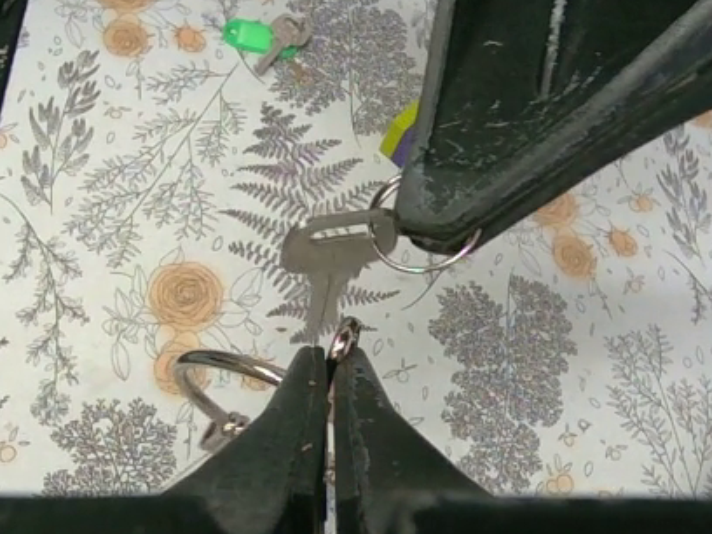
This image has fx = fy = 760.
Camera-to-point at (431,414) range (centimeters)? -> 41.0 centimetres
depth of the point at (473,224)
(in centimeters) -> 14.6 centimetres
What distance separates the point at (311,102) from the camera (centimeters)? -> 47.7 centimetres
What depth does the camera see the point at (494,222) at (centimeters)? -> 14.9 centimetres
